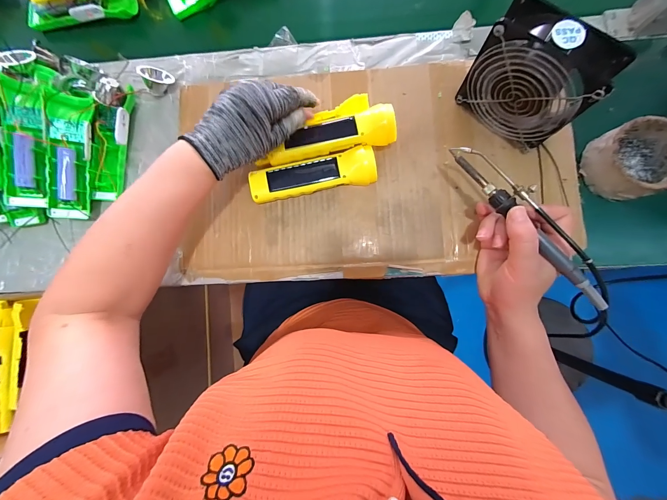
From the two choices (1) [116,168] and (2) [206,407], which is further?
(1) [116,168]

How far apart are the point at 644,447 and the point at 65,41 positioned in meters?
1.999

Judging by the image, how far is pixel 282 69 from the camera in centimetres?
40.5

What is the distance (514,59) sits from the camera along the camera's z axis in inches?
10.93

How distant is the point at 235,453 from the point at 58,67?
563mm

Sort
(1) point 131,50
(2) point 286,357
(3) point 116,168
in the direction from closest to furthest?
(2) point 286,357 < (3) point 116,168 < (1) point 131,50

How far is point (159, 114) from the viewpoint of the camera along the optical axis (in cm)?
40.8

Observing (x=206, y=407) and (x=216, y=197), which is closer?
(x=206, y=407)

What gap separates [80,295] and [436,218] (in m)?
0.390

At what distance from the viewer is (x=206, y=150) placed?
296 mm

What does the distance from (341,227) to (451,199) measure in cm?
14.4

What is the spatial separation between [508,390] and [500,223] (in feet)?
0.660

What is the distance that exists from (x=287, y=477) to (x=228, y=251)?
10.51 inches

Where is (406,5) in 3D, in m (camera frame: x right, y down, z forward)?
(0.186, -0.627, 0.724)

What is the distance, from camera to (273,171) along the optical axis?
366mm

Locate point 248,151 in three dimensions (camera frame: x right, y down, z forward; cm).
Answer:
(-9.4, -10.8, 31.2)

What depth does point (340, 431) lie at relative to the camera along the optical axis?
216 mm

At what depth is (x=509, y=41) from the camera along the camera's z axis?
271 millimetres

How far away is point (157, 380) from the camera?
576 mm

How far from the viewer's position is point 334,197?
14.72 inches

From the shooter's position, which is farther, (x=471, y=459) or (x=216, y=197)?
(x=216, y=197)

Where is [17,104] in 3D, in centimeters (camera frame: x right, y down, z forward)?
(-39.3, -18.1, 35.2)

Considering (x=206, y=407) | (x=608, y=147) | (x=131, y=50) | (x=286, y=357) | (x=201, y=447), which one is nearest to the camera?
(x=201, y=447)
